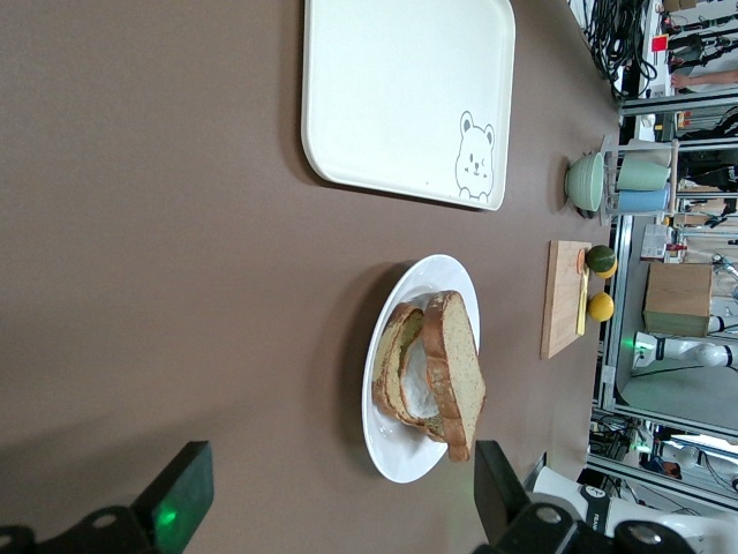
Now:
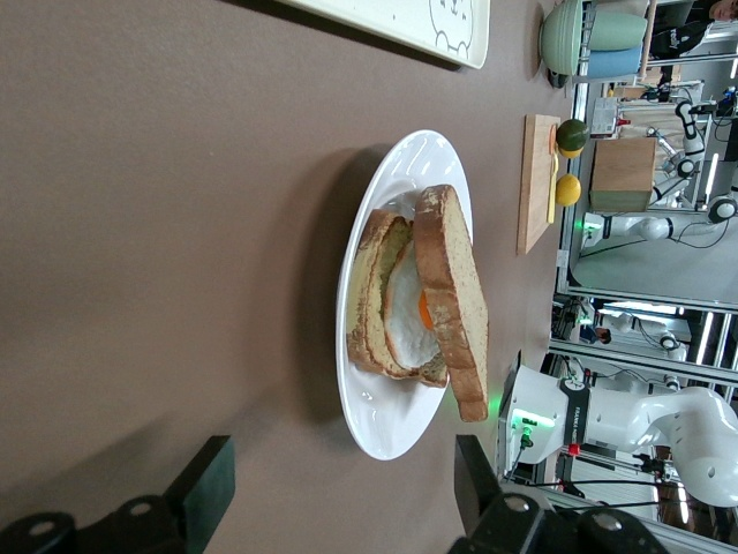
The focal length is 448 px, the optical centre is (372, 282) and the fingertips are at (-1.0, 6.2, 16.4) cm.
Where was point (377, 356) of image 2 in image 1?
[392, 401]
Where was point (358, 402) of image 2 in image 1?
[376, 433]
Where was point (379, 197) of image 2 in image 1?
[404, 295]
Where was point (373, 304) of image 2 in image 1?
[392, 363]
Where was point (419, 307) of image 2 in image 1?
[426, 372]
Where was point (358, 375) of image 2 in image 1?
[378, 416]
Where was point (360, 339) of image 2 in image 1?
[381, 386]
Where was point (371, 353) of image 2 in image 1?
[388, 398]
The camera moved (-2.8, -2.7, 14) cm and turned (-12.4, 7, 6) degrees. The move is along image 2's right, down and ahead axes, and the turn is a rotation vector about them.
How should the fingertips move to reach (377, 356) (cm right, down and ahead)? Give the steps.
Same point in image 1: (392, 401)
Lens distortion: small
Corrected for the turn = (392, 401) rotated by (12.4, -7, -6) degrees = (344, 302)
Shift in y = 302 - 356 = -54 px
Pixels from centre = 302 - 282 = 20 px
Depth = (focal length * move down - pixels from centre * move ahead) / shift = (448 * (-2.7) - 20 * 14) / (-54) = (-1209.6 - 280) / (-54) = -1489.6 / (-54) = 27.6 cm
Right of the camera = (x - centre x) * depth / focal length = (377 - 372) * 27.6 / 448 = 0.3 cm
Down from the camera = (y - centre y) * depth / focal length = (356 - 282) * 27.6 / 448 = 4.6 cm
From the fingertips = (right, down, depth) - fingertips = (0.3, 4.6, 27.6) - (-1.0, 6.2, 16.4) = (1.3, -1.6, 11.2) cm
Would closing now pinch that exact spot? no
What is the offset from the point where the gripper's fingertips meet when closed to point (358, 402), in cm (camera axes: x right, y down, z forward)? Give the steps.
Same point in image 1: (376, 433)
Lens distortion: small
Corrected for the turn = (376, 433) rotated by (12.4, -7, -6) degrees = (332, 333)
Shift in y = 333 - 402 = -69 px
Pixels from centre = 333 - 282 = 51 px
Depth = (focal length * move down - pixels from centre * move ahead) / shift = (448 * (-2.7) - 51 * 14) / (-69) = (-1209.6 - 714) / (-69) = -1923.6 / (-69) = 27.9 cm
Right of the camera = (x - centre x) * depth / focal length = (358 - 372) * 27.9 / 448 = -0.9 cm
Down from the camera = (y - centre y) * depth / focal length = (402 - 282) * 27.9 / 448 = 7.5 cm
From the fingertips = (right, down, depth) - fingertips = (-0.9, 7.5, 27.9) - (-1.0, 6.2, 16.4) = (0.1, 1.3, 11.5) cm
Would closing now pinch that exact spot? no
